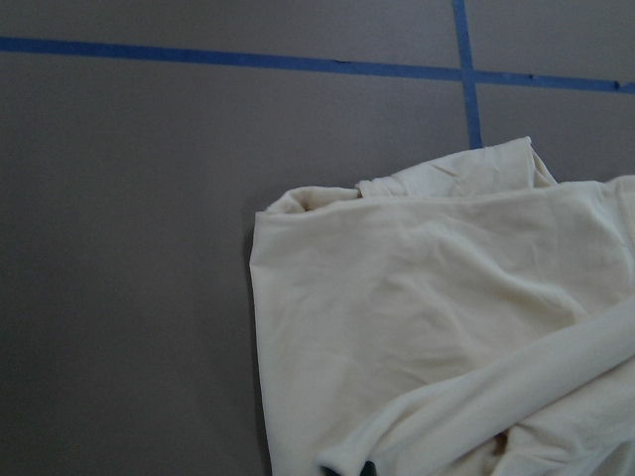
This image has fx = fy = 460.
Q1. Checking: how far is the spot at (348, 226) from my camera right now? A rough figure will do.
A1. 12 in from the camera.

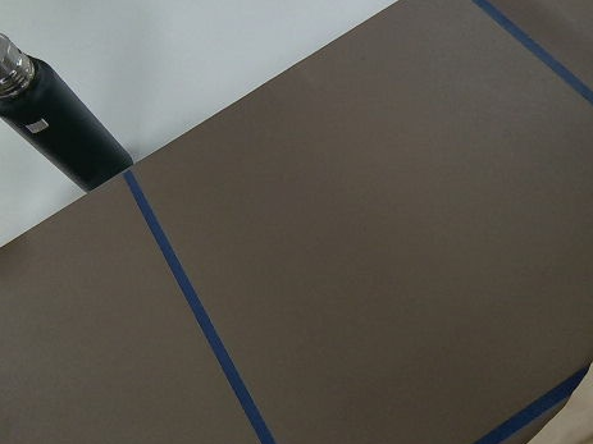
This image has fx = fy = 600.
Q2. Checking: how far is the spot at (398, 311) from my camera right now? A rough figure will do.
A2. 19 in from the camera.

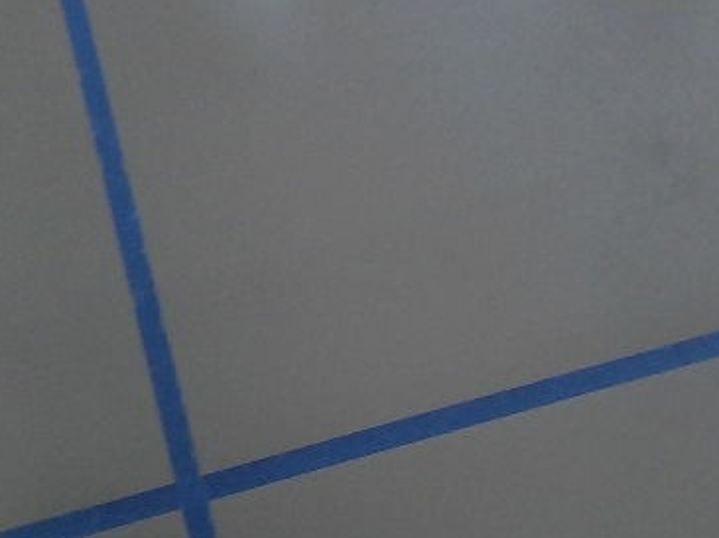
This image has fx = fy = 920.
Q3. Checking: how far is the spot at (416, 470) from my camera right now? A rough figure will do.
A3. 13 in from the camera.

